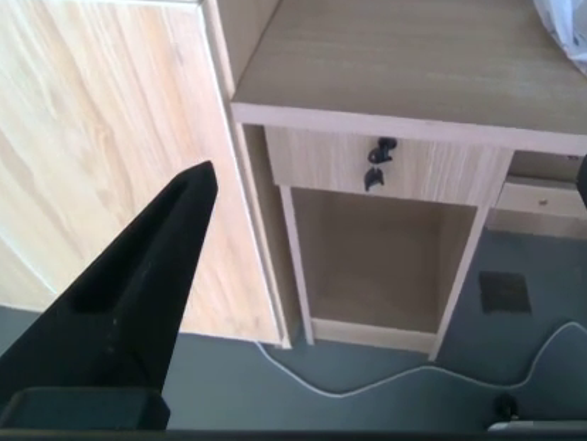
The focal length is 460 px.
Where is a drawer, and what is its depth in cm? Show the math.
Location: (434, 172)
Opposite edges: (271, 157), (503, 177)
Size in the image = sqrt((503 - 271)**2 + (177 - 157)**2) = 233 px
Real size ~ 28.1 cm
Depth = focal length * real size / size in the image = 460 * 28.1 / 233 = 55.5 cm
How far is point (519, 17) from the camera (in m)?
0.624
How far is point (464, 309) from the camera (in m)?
1.069
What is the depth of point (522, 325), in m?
1.047
